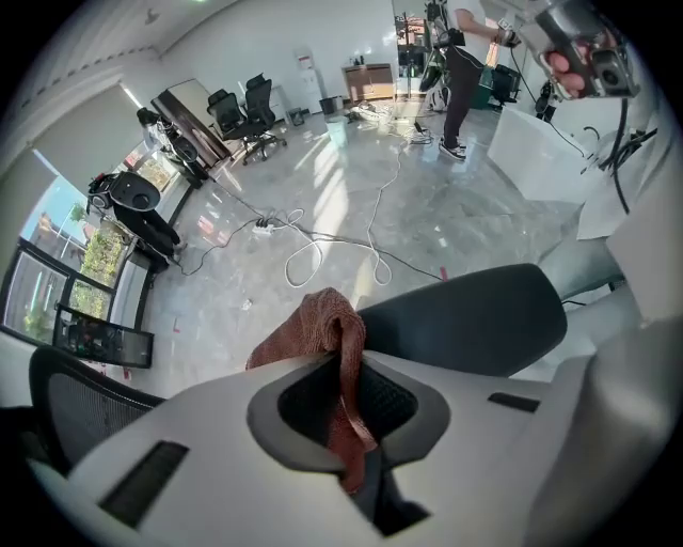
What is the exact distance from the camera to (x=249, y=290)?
1051 millimetres

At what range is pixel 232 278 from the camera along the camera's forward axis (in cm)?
113.0

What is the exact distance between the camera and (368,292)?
87.8 cm

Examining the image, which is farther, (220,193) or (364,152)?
(220,193)

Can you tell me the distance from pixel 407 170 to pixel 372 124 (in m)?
1.249

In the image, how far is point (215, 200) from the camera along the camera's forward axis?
173.9cm

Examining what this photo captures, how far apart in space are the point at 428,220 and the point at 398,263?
0.393m

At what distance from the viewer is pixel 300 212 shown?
123.6 centimetres

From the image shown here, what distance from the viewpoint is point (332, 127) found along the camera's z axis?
4.408 ft

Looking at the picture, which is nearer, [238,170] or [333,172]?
[333,172]

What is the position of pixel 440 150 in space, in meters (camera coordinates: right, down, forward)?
(1.026, -1.262, 1.253)

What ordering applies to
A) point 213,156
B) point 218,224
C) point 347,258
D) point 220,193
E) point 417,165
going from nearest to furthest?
point 347,258, point 417,165, point 218,224, point 220,193, point 213,156

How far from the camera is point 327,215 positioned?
3.808ft

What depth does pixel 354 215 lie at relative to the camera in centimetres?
110.7

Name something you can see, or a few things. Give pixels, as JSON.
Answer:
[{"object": "person", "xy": [458, 76]}, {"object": "cloth", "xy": [319, 319]}, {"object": "black padded armrest", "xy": [470, 317]}]

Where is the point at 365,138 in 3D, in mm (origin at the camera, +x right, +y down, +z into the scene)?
(299, -1585, 1556)

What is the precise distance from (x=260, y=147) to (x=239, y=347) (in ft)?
8.378

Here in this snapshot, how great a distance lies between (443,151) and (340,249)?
150.5 centimetres
